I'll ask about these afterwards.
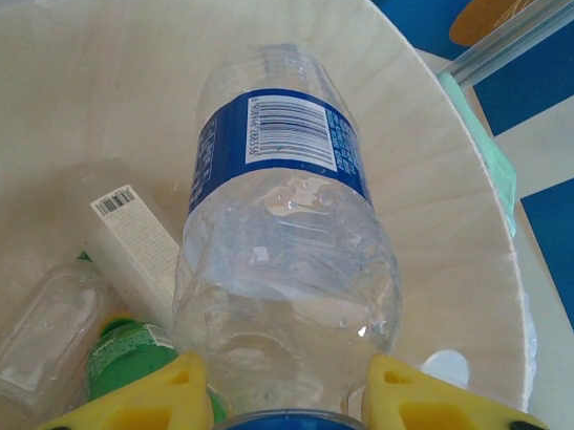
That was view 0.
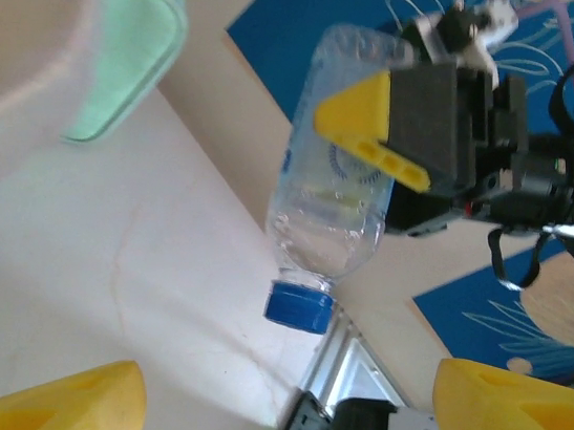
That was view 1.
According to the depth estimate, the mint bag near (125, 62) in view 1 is 41.2 cm from the camera.
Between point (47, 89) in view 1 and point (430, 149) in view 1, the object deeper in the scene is point (430, 149) in view 1.
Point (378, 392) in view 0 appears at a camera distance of 7.3 cm.
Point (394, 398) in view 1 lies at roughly 74.3 cm from the camera.
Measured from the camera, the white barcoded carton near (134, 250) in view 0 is 28.4 cm away.
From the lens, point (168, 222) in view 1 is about 54.4 cm away.
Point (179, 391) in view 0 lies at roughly 7.4 cm from the camera.
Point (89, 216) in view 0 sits 28.4 cm from the camera.
